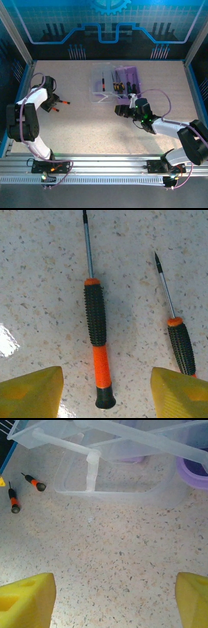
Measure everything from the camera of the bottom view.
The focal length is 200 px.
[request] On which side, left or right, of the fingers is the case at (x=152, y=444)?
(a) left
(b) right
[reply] (b)
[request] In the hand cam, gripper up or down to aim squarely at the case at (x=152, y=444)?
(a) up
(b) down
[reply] (a)
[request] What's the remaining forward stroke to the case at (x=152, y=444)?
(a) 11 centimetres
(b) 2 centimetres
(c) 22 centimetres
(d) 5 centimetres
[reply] (d)
